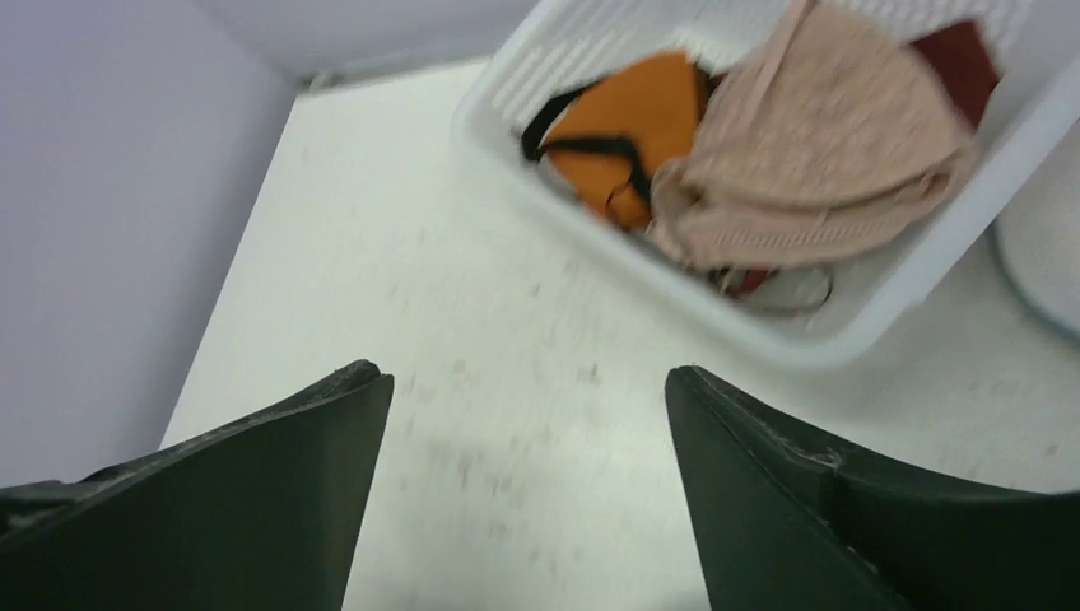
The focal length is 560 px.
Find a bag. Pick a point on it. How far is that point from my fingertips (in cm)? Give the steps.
Where the fingertips would meet: pixel (524, 372), depth ≈ 14.9 cm
Bag: pixel (831, 155), depth ≈ 32.4 cm
Ahead = object depth - fingertip depth = 32.4 - 14.9 = 17.5 cm
Right of the fingertips ≈ 17.7 cm
Down from the fingertips ≈ -10.6 cm
Straight-line distance = √(ahead² + right² + down²) = √(17.5² + 17.7² + (-10.6)²) = 27.1 cm
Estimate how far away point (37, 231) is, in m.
0.568
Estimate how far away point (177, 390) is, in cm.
69.2
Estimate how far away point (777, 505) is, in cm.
8.5
